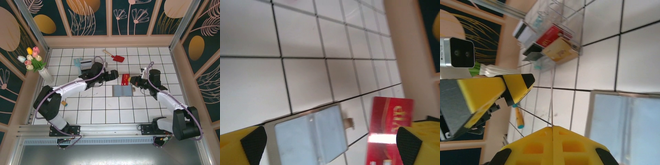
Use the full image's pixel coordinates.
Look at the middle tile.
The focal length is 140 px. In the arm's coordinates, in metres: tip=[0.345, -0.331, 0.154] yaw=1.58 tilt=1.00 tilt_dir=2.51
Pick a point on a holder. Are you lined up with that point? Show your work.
Holder: at (307, 136)
Going straight down, the gripper lands at: (263, 126)
Error right in the picture ~ 0.071 m
Error up in the picture ~ -0.016 m
Picture right, in the arm's axes = (cos(yaw), sin(yaw)) = (cos(1.58), sin(1.58)) = (-0.009, 1.000)
Picture up, in the arm's axes = (-sin(yaw), cos(yaw)) = (-1.000, -0.009)
Move = error right * picture right + error up * picture up = 0.071 * (-0.009, 1.000) + (-0.016) * (-1.000, -0.009) = (0.015, 0.071) m
Target = tip + move = (0.345, -0.331) + (0.015, 0.071) = (0.360, -0.260) m
Distance to move = sqrt(0.015**2 + 0.071**2) = 0.073 m
Lined up (within 0.02 m)? 0.073 >= 0.02, so no
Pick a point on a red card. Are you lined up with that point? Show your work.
Red card: at (390, 127)
Going straight down, the gripper lands at: (263, 126)
Error right in the picture ~ 0.087 m
Error up in the picture ~ 0.001 m
Picture right, in the arm's axes = (cos(yaw), sin(yaw)) = (cos(1.58), sin(1.58)) = (-0.009, 1.000)
Picture up, in the arm's axes = (-sin(yaw), cos(yaw)) = (-1.000, -0.009)
Move = error right * picture right + error up * picture up = 0.087 * (-0.009, 1.000) + 0.001 * (-1.000, -0.009) = (-0.002, 0.087) m
Target = tip + move = (0.345, -0.331) + (-0.002, 0.087) = (0.343, -0.244) m
Distance to move = sqrt((-0.002)**2 + 0.087**2) = 0.087 m
Lined up (within 0.02 m)? 0.087 >= 0.02, so no
